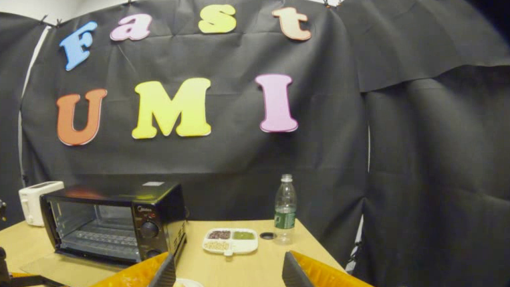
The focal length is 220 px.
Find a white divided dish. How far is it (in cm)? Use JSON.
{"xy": [230, 246], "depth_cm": 55.4}
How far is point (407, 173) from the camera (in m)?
0.577
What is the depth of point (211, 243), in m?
0.575
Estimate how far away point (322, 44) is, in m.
0.826
